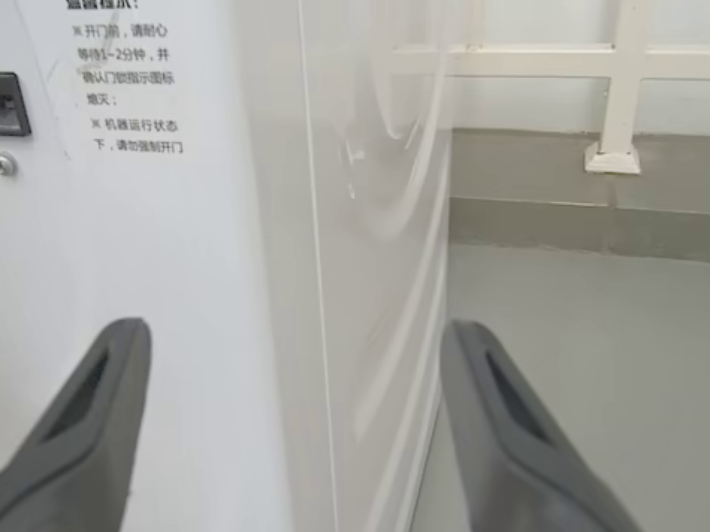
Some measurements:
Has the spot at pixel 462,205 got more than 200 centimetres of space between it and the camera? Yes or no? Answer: No
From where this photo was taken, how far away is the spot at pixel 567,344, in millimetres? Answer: 910 millimetres
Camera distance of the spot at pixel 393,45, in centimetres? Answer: 38.3 centimetres
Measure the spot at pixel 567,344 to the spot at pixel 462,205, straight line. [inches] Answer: 11.3 inches
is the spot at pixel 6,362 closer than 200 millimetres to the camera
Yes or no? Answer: No
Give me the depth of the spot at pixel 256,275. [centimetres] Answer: 23.0 centimetres
